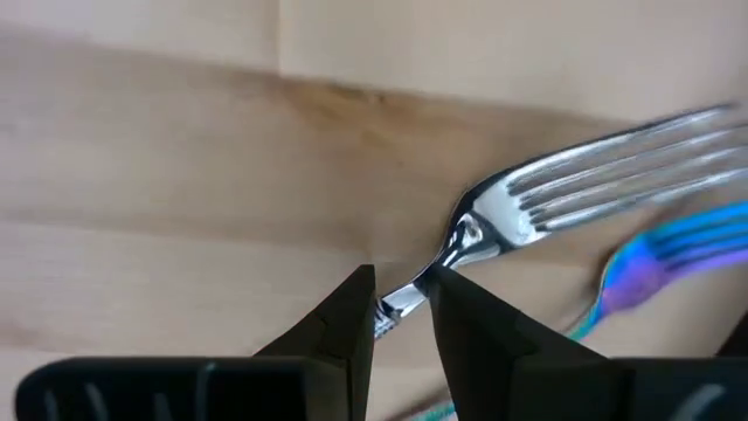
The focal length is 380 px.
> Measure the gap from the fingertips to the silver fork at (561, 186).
47 millimeters
